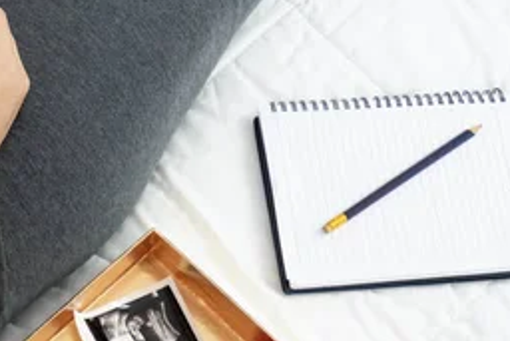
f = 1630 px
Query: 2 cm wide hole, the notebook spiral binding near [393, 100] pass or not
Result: yep
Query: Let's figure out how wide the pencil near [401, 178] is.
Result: approx. 0.8 cm
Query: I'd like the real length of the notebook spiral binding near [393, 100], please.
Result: approx. 16.2 cm
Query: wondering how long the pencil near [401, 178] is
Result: approx. 12.6 cm
